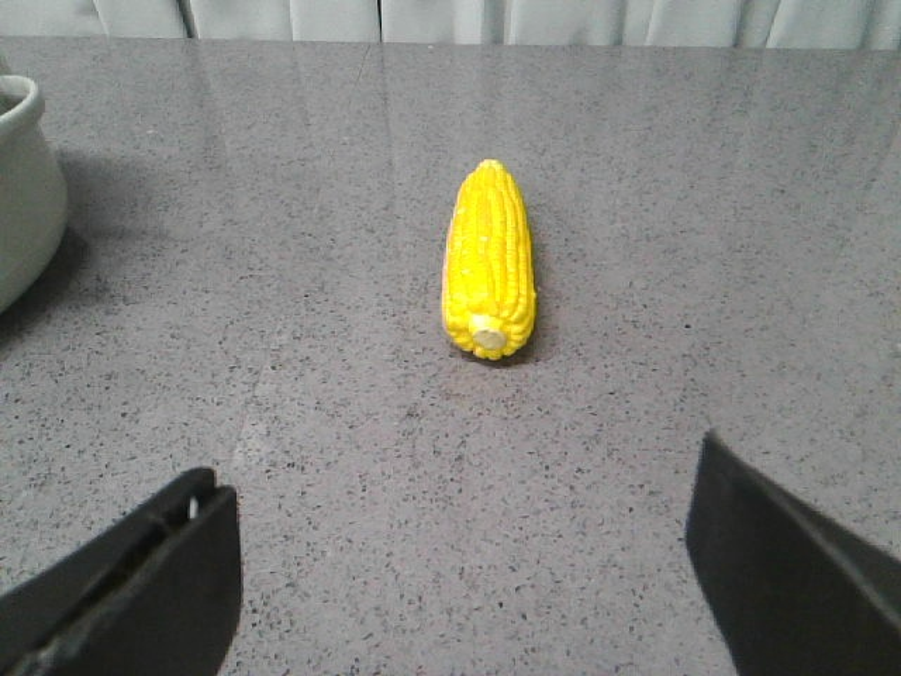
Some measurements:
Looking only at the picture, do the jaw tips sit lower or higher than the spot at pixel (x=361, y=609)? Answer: Higher.
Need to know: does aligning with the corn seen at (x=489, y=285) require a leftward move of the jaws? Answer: Nope.
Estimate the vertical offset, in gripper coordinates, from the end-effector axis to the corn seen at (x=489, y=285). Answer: 37 mm down.
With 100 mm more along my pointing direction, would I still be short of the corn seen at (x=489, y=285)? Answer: Yep.
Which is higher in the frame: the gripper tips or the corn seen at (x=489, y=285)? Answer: The corn seen at (x=489, y=285).
